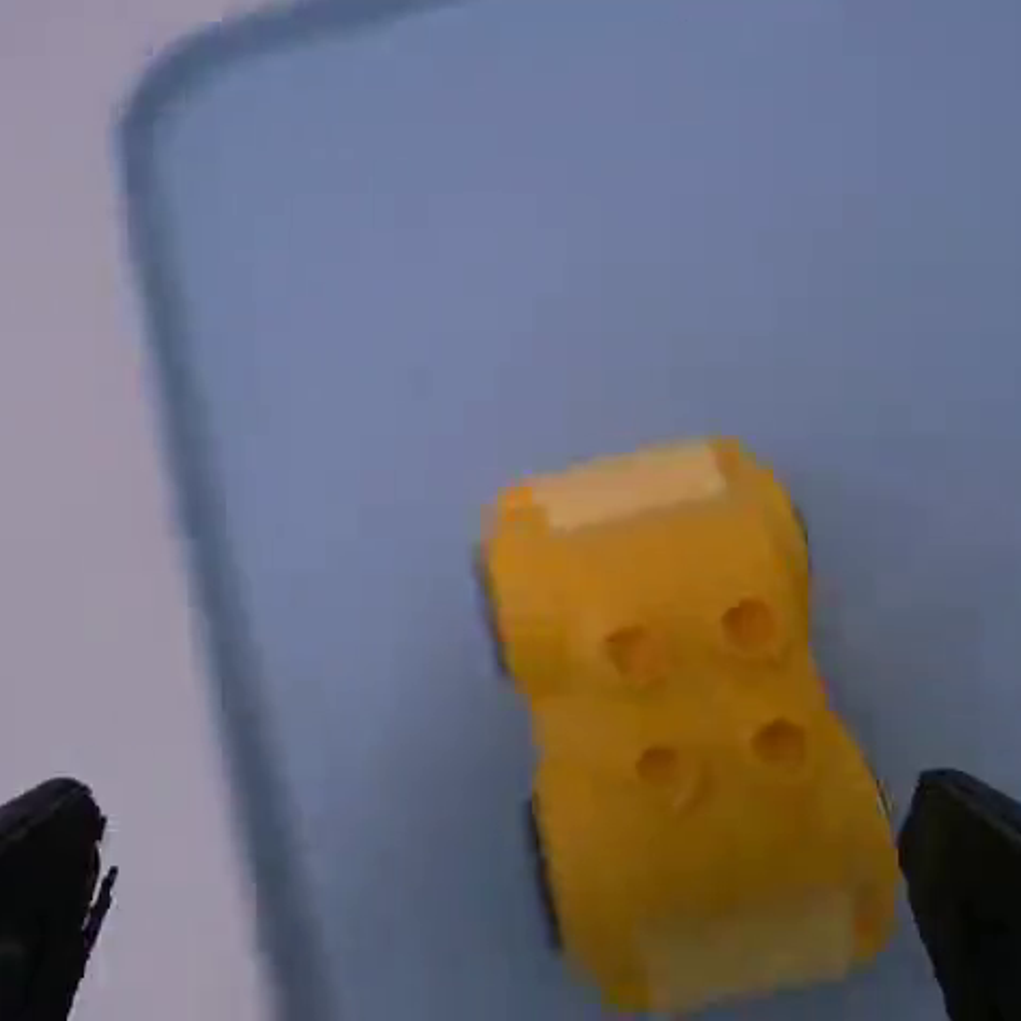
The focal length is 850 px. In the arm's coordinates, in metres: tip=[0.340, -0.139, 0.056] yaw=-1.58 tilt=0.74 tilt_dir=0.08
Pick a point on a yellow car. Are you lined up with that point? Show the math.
Yellow car: at (692, 722)
Spot straight below the gripper: (538, 795)
Offset right in the image ~ 0.026 m
Offset up in the image ~ 0.012 m
Image right, in the arm's axes = (cos(yaw), sin(yaw)) = (cos(-1.58), sin(-1.58)) = (-0.009, -1.000)
Image up, in the arm's axes = (-sin(yaw), cos(yaw)) = (1.000, -0.009)
Move = offset right * image right + offset up * image up = 0.026 * (-0.009, -1.000) + 0.012 * (1.000, -0.009) = (0.012, -0.026) m
New position = tip + move = (0.340, -0.139) + (0.012, -0.026) = (0.352, -0.165) m
Length of the move = sqrt(0.012**2 + (-0.026)**2) = 0.029 m
Lined up (within 0.02 m)? 0.029 >= 0.02, so no
